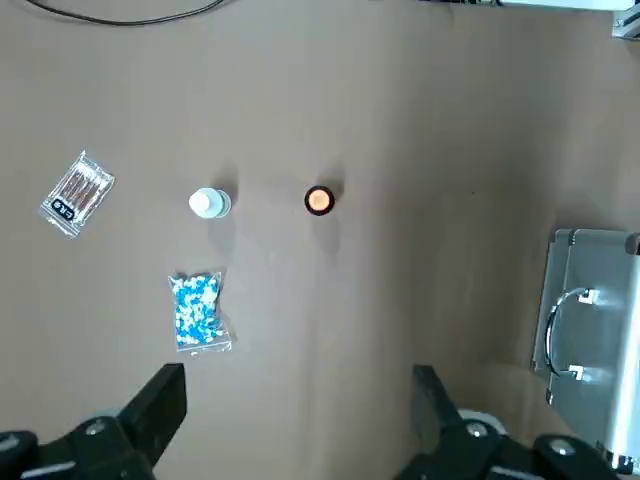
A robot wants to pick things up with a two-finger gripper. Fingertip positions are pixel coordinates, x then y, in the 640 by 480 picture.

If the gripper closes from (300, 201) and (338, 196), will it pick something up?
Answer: Yes

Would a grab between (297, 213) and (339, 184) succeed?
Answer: Yes

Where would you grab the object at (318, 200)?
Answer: [[298, 201], [339, 200]]

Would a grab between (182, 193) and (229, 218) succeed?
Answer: Yes

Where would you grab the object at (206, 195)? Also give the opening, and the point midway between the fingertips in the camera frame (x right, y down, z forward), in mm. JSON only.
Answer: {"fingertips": [[188, 218], [226, 187]], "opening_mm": 74, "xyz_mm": [-170, -62, 575]}

